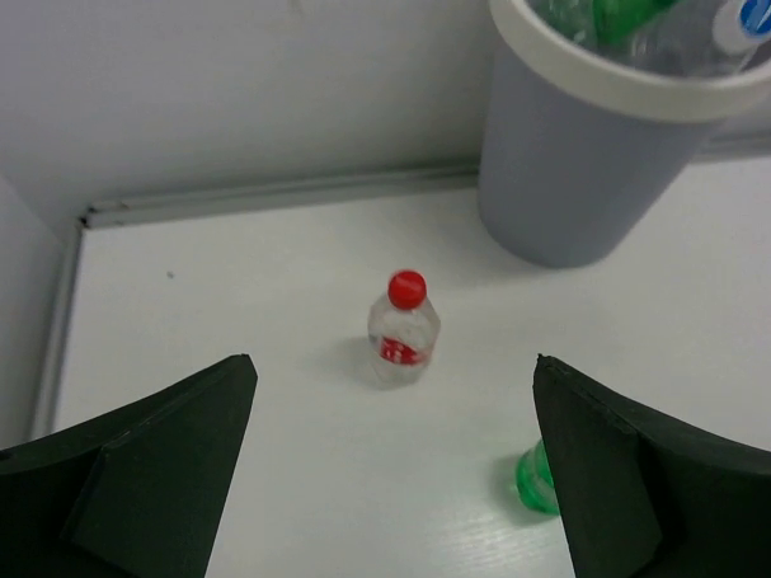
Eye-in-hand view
- Relative to the bin at (x=591, y=136), is steering to the right a move toward or away from it?
- Toward.
- Which would be the incorrect pick if the instruction was 'take the one on the left in this view', the green bottle at (x=535, y=479) or the red-capped bottle at (x=404, y=323)?
- The green bottle.
- If pixel rows were numbered from the bottom of the photo upward, which of the green bottle at (x=535, y=479) or the red-capped bottle at (x=404, y=323) would sit on a higher-numbered row?
- The red-capped bottle.
- Sweeping across the picture rightward, which of the red-capped bottle at (x=404, y=323) or the green bottle at (x=535, y=479) gets touched first?
- The red-capped bottle.
